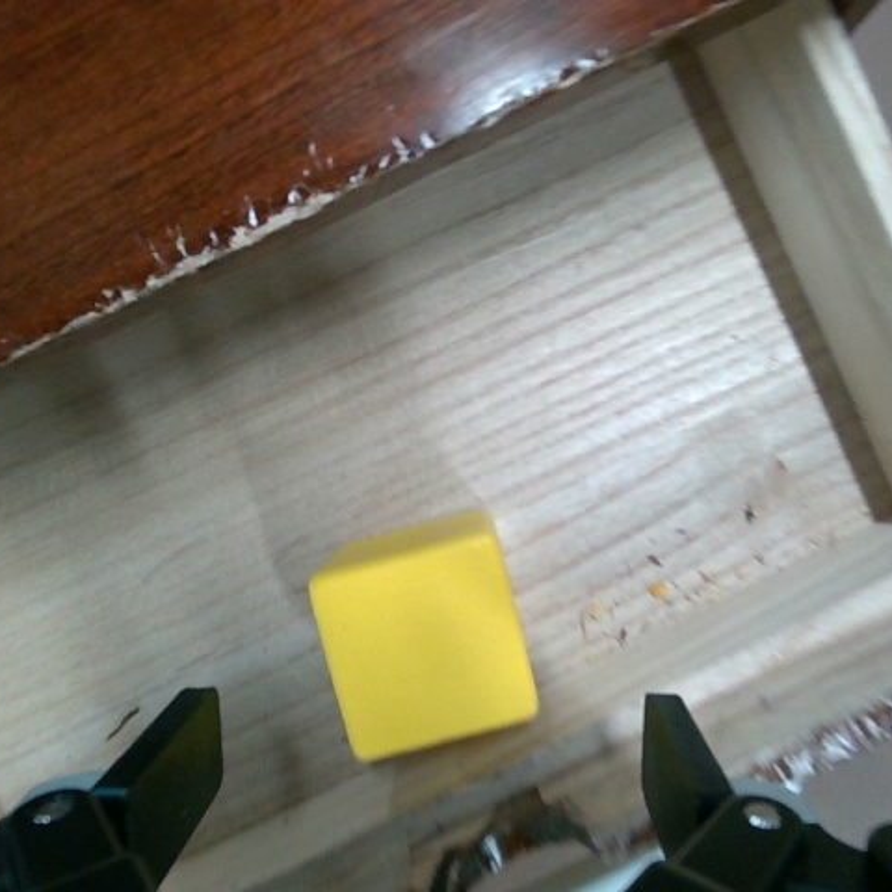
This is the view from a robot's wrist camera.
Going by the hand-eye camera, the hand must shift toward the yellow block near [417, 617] up.
